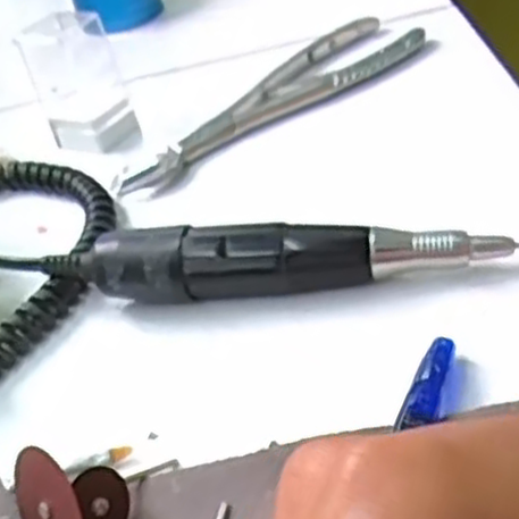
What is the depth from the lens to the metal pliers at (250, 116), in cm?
43.6
